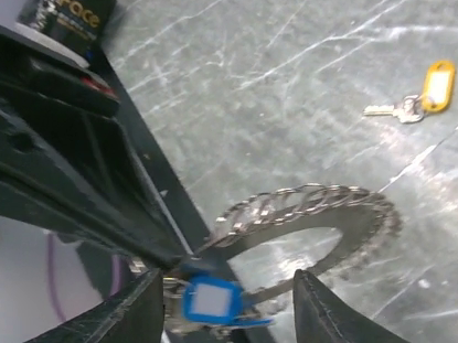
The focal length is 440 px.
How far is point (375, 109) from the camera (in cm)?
39.6
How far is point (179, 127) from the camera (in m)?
0.511
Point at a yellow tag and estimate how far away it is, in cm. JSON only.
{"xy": [438, 85], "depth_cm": 36.8}
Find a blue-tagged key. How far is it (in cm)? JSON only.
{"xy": [213, 300], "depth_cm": 20.4}
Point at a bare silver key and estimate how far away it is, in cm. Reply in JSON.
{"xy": [408, 111], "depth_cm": 38.0}
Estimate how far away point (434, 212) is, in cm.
35.2
